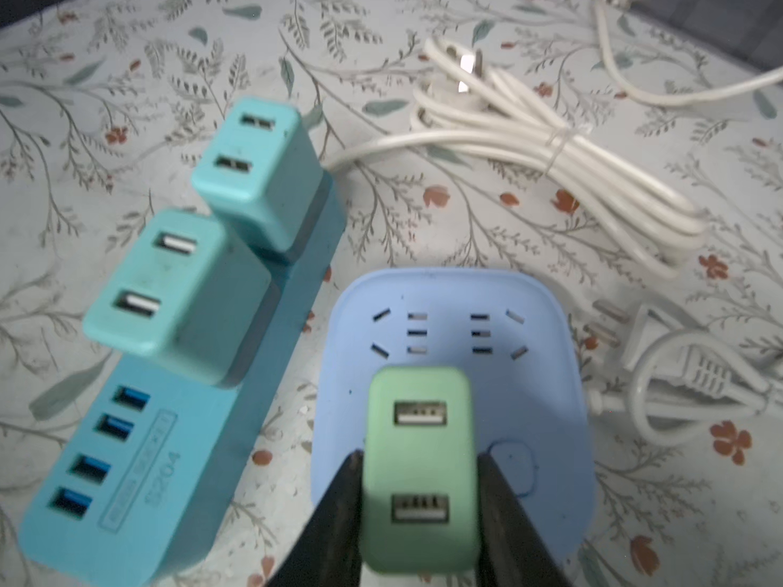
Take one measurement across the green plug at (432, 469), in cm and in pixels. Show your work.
Actual size ≈ 2.5 cm
Endpoints: (363, 469), (476, 469)
Size in the image = 476 - 363 = 113 px
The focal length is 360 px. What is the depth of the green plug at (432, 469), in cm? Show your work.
Distance = focal length · actual size / size in the image = 360 · 2.5 / 113 = 8.0 cm
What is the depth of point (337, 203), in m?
0.178
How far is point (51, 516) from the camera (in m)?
0.113
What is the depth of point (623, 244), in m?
0.177
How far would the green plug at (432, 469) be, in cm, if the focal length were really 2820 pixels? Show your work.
Distance = focal length · actual size / size in the image = 2820 · 2.5 / 113 = 62.4 cm
